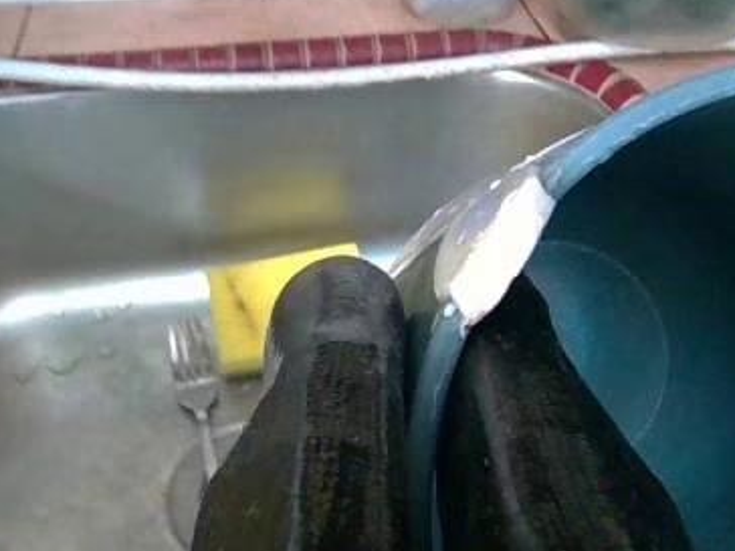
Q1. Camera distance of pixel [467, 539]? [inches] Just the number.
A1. 2.6

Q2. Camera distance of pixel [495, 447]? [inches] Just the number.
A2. 2.6

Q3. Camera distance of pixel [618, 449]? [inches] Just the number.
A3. 2.5

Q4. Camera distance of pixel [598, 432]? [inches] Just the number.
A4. 2.6

